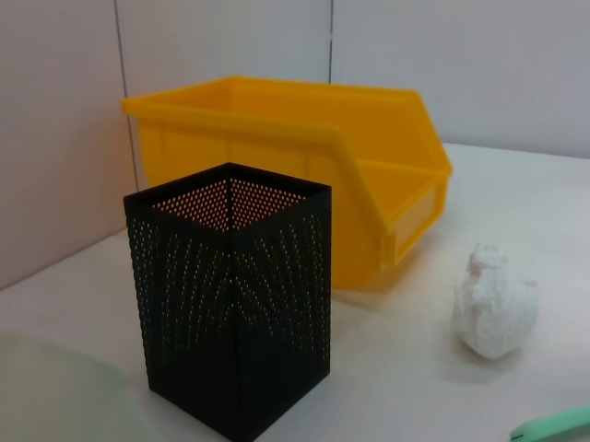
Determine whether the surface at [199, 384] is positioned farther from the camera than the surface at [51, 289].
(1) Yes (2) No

(2) No

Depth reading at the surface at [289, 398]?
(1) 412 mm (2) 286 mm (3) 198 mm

(2) 286 mm

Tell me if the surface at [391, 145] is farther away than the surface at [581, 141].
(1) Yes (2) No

(2) No

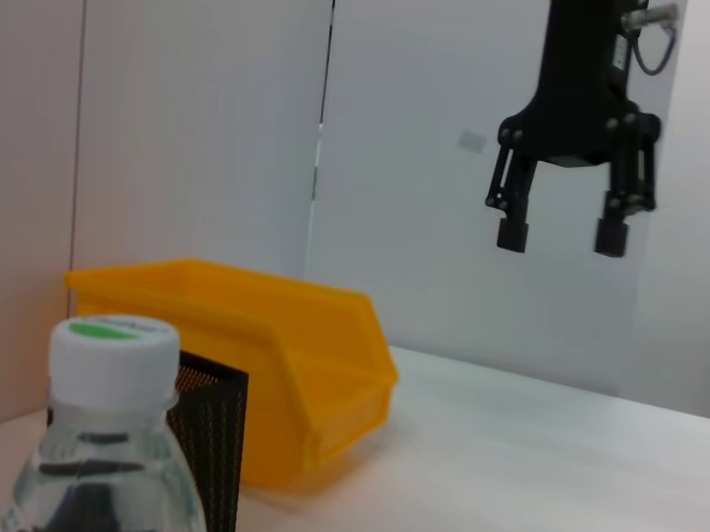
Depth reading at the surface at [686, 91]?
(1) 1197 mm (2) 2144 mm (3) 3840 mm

(2) 2144 mm

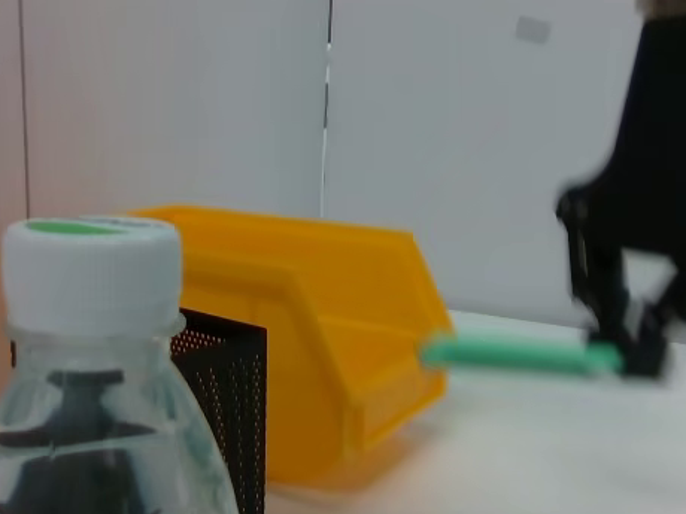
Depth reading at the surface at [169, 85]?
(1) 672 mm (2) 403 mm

(1) 672 mm

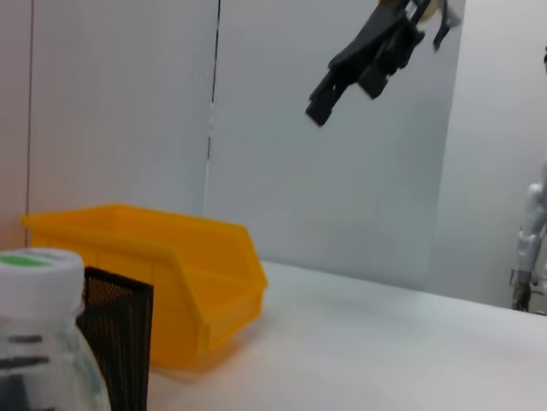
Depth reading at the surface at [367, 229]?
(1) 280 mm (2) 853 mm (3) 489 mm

(2) 853 mm

